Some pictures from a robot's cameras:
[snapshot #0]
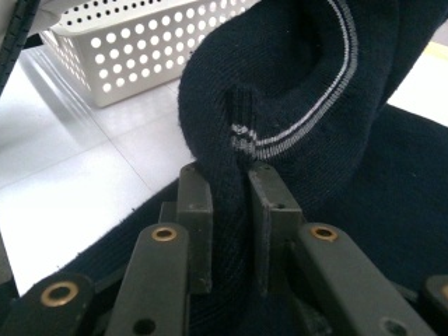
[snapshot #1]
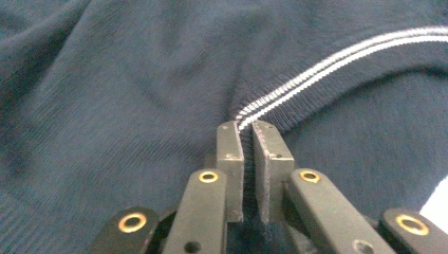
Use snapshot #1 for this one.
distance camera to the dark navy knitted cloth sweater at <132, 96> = 5.2in
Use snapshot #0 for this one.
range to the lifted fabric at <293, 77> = 6.4in
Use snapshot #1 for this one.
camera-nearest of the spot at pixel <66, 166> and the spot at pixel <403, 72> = The spot at pixel <66, 166>
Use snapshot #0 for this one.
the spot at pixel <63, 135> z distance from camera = 11.0in
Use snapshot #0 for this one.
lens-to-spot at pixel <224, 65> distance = 4.9in
